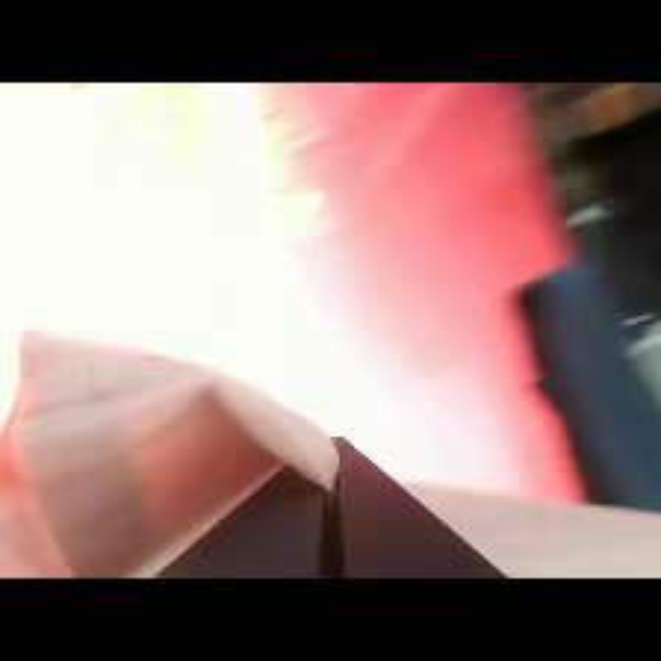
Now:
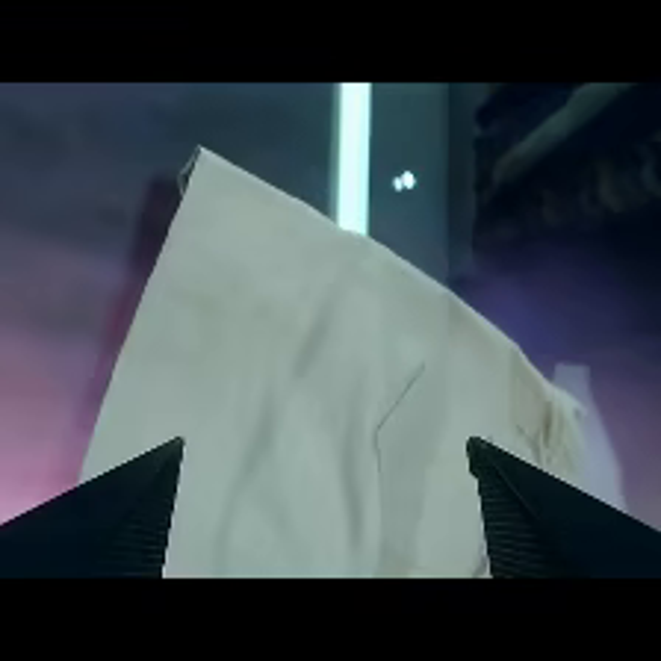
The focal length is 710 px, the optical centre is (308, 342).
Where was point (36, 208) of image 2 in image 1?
out of view
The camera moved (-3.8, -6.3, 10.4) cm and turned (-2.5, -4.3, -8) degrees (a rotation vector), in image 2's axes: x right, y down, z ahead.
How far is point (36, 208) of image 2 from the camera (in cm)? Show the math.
Match in image 1: out of view, so can't triangulate
Estimated depth ≈ 30.2 cm
